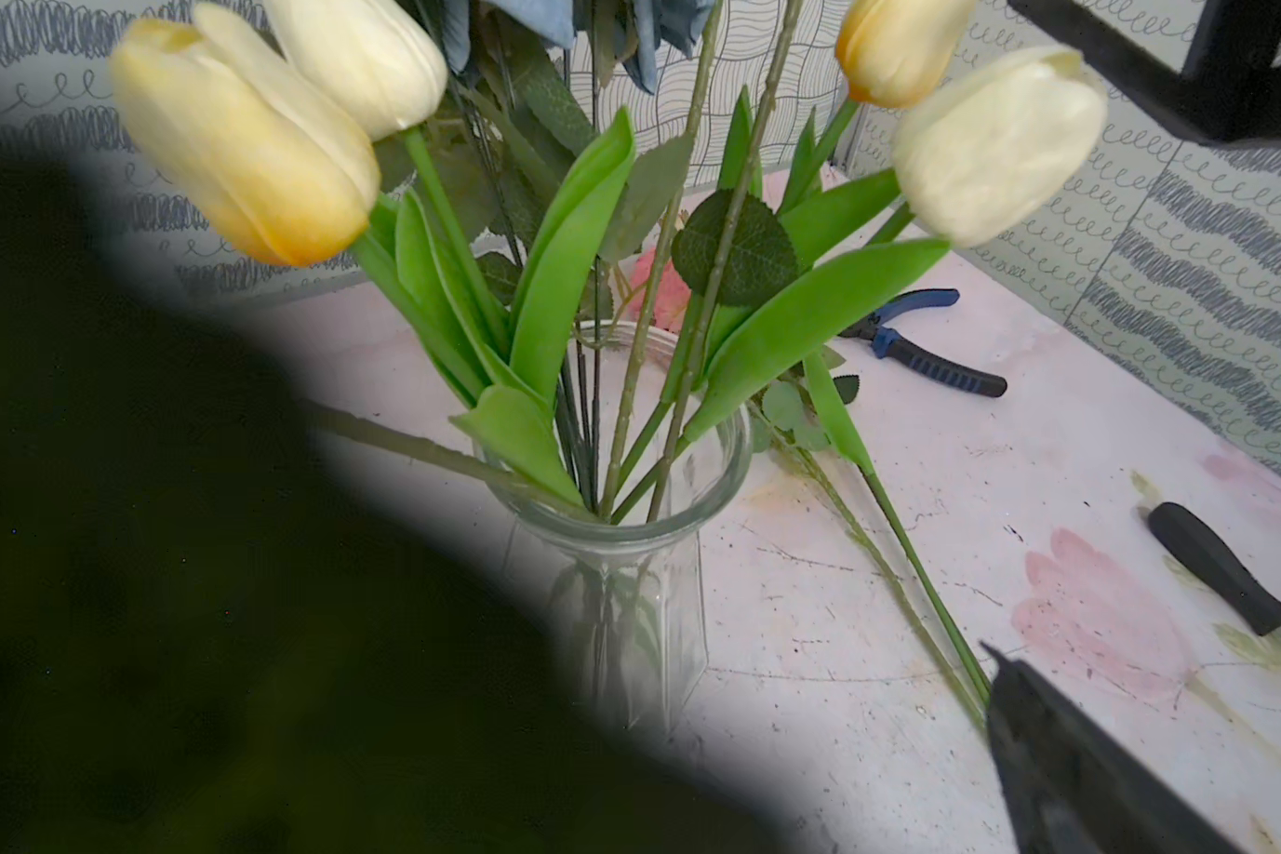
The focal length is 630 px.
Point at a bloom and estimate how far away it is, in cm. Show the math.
Position in the image: (243, 134)
Endpoints: (187, 194), (297, 71)
Size in the image = √((297 − 187)² + (194 − 71)²) = 165 px
Actual size ≈ 2.8 cm
Depth = focal length × actual size ÷ size in the image = 630 × 2.8 ÷ 165 = 10.7 cm
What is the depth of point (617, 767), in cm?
29.7
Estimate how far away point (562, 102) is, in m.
0.18
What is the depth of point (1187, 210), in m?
0.56
